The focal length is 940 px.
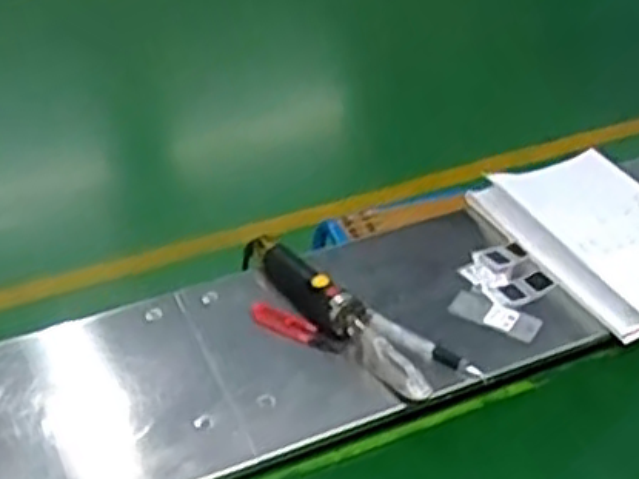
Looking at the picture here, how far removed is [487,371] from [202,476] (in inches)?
11.62

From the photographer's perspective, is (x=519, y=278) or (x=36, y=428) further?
(x=519, y=278)

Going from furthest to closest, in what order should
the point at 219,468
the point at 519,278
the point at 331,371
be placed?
the point at 519,278 > the point at 331,371 > the point at 219,468

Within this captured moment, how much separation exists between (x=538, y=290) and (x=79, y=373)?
469 mm

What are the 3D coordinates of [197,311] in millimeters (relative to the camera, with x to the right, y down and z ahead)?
(-120, 72, 928)

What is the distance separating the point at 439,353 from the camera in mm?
878

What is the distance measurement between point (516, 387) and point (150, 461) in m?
0.342

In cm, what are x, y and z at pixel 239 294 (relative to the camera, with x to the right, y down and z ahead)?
(-8.2, 5.6, 95.5)

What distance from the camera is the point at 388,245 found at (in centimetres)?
101.8

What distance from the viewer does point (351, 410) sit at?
84.4 cm

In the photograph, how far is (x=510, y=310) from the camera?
0.923 metres

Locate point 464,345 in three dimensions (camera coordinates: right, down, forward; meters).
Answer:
(0.142, 0.104, 0.914)

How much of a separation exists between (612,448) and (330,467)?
247 millimetres

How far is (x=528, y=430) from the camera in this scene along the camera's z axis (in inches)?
32.98

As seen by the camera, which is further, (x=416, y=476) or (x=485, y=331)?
(x=485, y=331)

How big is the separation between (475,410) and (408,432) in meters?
0.068

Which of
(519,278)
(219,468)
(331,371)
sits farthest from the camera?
(519,278)

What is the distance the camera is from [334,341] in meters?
0.896

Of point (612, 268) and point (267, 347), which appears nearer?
point (267, 347)

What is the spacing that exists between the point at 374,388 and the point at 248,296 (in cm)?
17.3

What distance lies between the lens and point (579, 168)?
3.601 feet

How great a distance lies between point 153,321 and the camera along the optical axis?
3.040 ft

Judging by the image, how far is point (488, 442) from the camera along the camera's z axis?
83.0cm
